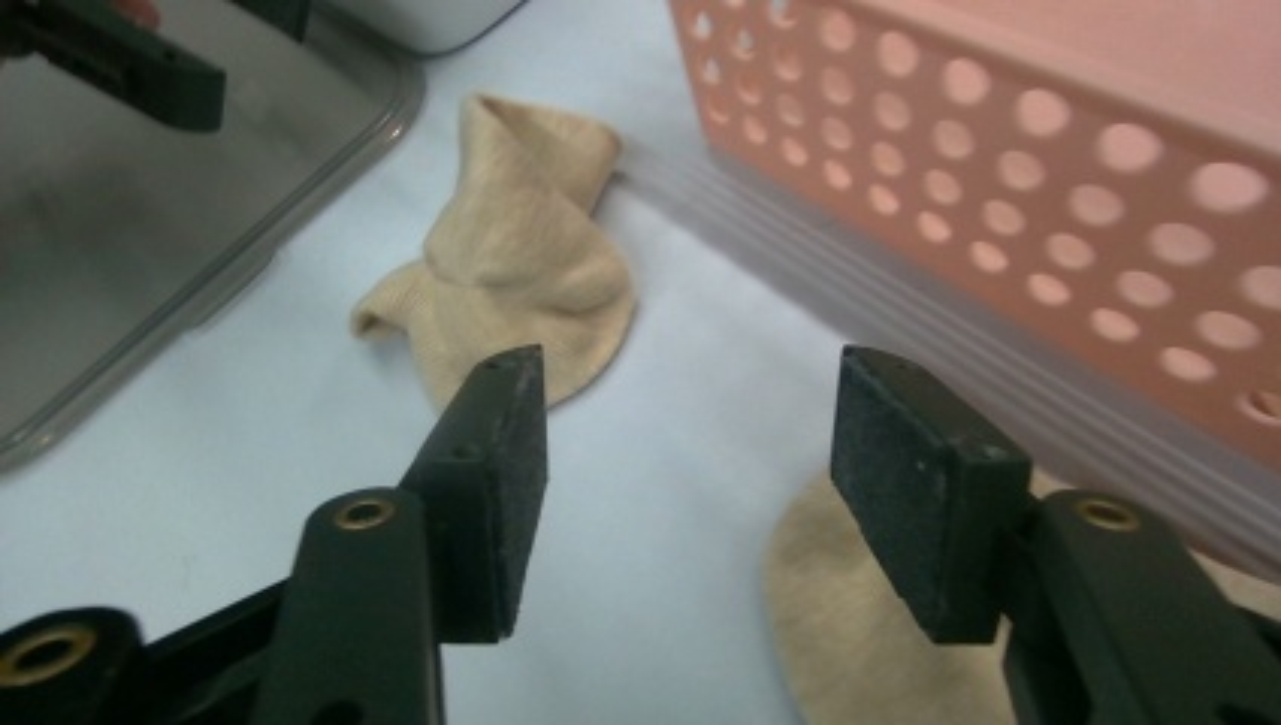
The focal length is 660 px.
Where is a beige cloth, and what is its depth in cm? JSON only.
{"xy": [518, 279], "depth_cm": 17.9}
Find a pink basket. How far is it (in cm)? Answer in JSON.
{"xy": [1034, 137], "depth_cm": 12.2}
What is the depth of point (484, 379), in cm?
9.2
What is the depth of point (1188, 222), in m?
0.11
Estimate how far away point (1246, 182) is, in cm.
10.0
